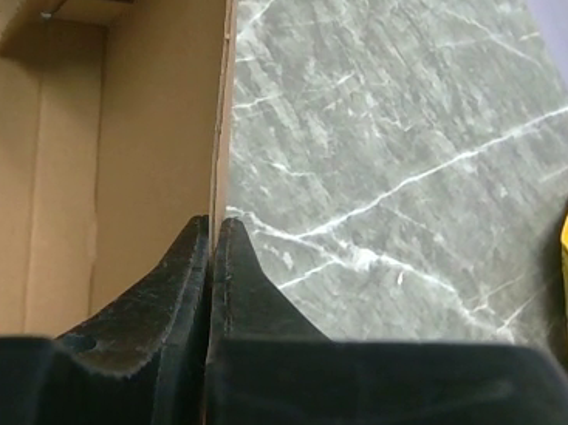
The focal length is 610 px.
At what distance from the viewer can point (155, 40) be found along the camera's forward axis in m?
0.203

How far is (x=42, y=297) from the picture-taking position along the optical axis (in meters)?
0.249

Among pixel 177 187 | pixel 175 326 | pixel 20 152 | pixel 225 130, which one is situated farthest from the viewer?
pixel 20 152

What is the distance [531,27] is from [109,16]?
1.208 ft

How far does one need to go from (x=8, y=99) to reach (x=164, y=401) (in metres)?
0.223

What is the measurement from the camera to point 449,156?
16.35 inches

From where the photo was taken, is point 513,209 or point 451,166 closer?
point 451,166

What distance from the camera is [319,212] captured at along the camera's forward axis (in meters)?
0.345

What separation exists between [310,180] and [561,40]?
11.53 inches

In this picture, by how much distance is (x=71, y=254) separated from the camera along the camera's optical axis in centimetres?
25.6

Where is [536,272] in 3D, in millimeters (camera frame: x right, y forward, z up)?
(182, 460, -43)

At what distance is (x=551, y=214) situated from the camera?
47.9cm

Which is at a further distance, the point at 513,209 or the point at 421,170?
the point at 513,209

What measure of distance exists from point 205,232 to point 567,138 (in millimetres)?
449

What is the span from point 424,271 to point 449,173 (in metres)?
0.070

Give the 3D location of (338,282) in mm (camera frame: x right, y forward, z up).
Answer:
(30, 348, -38)

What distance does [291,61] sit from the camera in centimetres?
34.2

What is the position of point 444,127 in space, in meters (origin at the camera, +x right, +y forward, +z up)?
(0.108, 0.415, 0.058)

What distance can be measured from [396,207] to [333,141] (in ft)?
0.201

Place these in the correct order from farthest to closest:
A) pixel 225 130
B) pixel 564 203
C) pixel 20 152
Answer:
pixel 564 203
pixel 20 152
pixel 225 130

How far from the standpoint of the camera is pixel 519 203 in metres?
0.456

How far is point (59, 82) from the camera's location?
0.256m

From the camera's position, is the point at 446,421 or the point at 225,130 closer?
the point at 446,421
